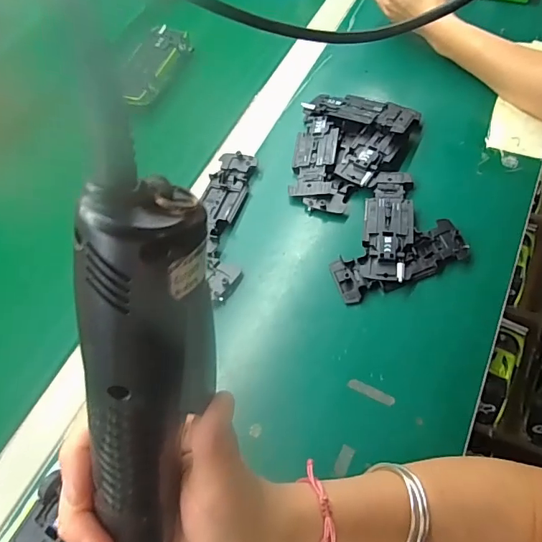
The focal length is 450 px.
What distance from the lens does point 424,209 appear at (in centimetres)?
43.9

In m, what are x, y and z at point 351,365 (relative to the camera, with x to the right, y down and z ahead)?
(0.070, 0.081, 0.388)

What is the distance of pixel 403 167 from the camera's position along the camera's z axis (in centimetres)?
47.5

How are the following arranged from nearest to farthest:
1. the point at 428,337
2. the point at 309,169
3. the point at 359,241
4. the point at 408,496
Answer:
the point at 408,496 < the point at 428,337 < the point at 359,241 < the point at 309,169

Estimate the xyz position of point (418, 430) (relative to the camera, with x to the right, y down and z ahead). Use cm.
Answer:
(11.9, 12.8, 36.0)

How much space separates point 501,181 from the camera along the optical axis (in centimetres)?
44.6

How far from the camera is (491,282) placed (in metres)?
0.395

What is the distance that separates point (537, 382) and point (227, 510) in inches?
17.75

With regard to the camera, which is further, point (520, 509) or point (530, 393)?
point (530, 393)

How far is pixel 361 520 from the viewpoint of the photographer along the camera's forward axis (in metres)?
0.249

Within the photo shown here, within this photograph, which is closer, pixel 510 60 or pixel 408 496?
pixel 408 496

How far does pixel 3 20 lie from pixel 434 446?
0.689 metres

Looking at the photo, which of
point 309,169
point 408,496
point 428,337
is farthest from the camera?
point 309,169

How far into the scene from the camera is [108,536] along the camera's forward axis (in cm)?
20.7

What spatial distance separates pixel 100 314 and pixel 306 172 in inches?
14.20

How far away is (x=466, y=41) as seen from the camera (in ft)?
1.592

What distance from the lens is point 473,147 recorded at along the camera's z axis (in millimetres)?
472

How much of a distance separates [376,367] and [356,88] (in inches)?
13.71

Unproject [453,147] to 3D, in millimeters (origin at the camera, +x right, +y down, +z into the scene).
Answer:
(201, -136, 475)

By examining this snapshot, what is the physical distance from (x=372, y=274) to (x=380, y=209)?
0.232ft

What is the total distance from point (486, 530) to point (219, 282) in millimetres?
284

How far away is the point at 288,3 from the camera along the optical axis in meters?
0.819

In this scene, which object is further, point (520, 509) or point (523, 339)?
point (523, 339)
